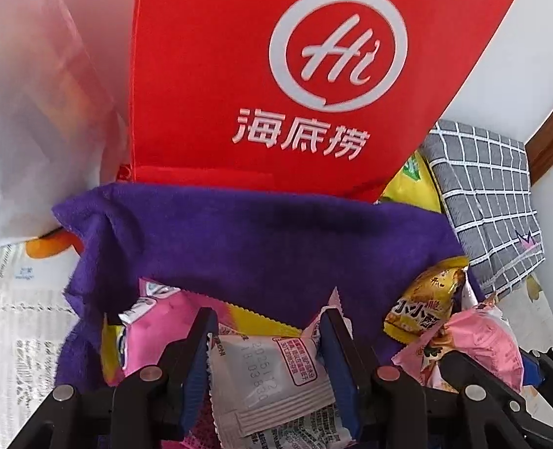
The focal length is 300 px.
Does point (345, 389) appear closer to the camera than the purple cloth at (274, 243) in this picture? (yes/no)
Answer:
yes
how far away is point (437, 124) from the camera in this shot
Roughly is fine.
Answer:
around 317 mm
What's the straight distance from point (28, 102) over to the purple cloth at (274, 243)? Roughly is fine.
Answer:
around 198 mm
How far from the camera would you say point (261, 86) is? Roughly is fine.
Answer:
around 159 mm
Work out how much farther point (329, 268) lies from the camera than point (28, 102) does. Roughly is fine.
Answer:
around 138 mm
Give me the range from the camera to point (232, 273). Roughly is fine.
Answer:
around 214 mm
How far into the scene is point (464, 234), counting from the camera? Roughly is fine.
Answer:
around 280 mm
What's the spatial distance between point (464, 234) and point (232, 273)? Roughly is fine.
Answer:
around 245 mm
